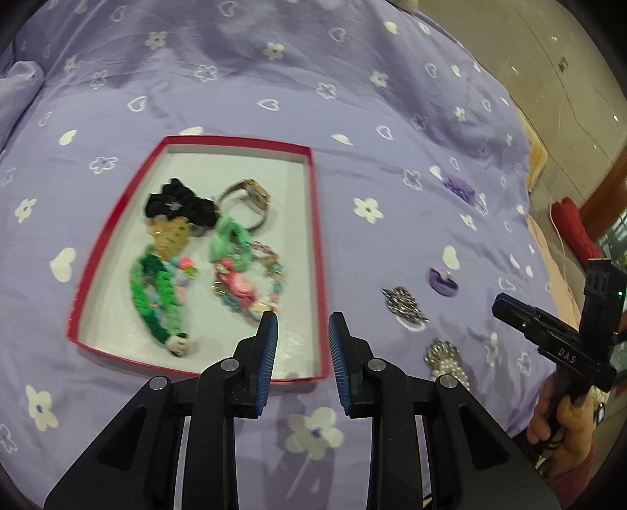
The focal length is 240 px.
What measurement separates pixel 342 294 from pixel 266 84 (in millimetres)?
409

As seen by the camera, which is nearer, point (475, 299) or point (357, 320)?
point (357, 320)

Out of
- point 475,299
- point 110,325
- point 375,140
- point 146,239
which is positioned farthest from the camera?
point 375,140

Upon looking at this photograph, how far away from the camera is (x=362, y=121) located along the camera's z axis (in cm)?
42.6

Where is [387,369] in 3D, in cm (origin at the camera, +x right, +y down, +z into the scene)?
(2.9, 3.9, 7.4)

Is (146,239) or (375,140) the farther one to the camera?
(375,140)

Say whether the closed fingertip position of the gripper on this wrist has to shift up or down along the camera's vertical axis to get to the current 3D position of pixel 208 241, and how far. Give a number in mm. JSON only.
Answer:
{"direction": "up", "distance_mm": 51}

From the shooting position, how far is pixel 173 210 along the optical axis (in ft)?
0.69

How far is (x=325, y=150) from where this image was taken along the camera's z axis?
347mm

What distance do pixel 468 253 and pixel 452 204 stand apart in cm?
11.1

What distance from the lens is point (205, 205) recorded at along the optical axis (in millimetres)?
223

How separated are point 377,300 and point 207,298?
162mm

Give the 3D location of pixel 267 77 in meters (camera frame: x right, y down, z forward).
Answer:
(-0.067, -0.351, 0.371)

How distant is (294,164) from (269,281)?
0.606ft

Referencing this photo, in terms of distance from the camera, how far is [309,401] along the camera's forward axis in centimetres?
15.9

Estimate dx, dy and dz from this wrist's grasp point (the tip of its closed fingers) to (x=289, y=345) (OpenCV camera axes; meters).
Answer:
(-0.010, 0.035, 0.056)

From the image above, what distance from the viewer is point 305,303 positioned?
0.21m

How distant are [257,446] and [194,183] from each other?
0.28 metres

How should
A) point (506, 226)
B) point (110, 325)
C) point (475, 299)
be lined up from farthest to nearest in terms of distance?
point (506, 226)
point (475, 299)
point (110, 325)

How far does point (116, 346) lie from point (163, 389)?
0.459ft

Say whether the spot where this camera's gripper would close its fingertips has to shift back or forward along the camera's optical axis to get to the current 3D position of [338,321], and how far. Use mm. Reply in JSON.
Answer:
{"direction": "back", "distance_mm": 21}

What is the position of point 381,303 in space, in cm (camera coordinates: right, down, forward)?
(8.1, 4.6, 23.5)

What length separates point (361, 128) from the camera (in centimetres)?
41.3

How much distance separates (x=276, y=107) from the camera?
0.36 meters

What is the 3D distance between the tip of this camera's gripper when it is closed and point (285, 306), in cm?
7.6

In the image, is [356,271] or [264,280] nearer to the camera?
[264,280]

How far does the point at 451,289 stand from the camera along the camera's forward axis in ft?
0.89
